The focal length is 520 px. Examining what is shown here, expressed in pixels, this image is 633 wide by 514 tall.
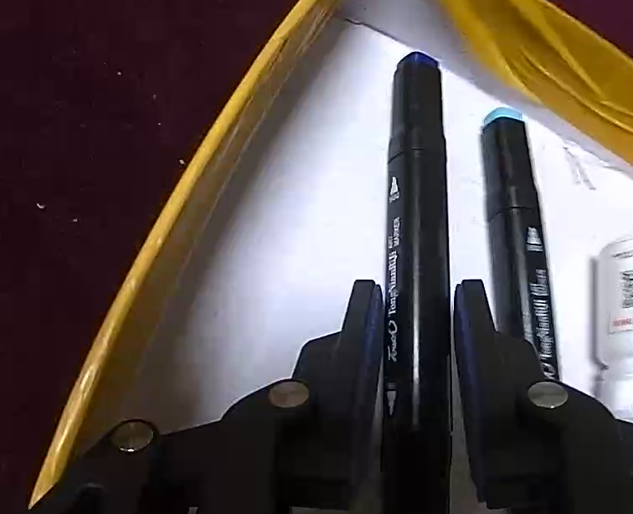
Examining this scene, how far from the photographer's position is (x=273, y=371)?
12.3 cm

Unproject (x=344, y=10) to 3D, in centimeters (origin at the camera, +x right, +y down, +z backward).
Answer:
(0.7, -7.8, -15.2)

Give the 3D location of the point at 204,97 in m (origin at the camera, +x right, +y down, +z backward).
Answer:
(-0.032, -0.043, -0.138)

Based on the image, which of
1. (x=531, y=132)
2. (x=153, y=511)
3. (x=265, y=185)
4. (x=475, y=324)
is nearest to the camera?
(x=153, y=511)

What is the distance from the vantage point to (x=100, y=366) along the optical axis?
0.253 feet

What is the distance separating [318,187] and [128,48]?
6.9 cm

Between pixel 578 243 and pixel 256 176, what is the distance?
10.7 centimetres

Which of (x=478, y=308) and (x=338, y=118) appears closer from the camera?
(x=478, y=308)

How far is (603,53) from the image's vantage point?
140 millimetres

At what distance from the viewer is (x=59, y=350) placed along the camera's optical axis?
0.361 feet

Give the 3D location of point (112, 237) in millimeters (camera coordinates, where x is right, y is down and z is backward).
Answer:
(-50, -3, -121)

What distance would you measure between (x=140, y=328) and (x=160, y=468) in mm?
29

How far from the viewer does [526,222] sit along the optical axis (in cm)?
14.0

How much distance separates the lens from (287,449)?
8.1cm

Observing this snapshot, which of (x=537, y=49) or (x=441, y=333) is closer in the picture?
(x=441, y=333)

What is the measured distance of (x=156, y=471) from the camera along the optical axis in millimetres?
75

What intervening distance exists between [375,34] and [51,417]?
5.77 inches

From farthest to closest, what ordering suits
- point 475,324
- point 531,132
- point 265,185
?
point 531,132
point 265,185
point 475,324

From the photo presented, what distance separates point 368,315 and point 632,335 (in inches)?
3.22

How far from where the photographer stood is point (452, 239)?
14.6 cm

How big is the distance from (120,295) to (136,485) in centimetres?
3.0

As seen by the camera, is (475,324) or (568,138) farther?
(568,138)

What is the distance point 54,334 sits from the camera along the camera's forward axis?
111 mm
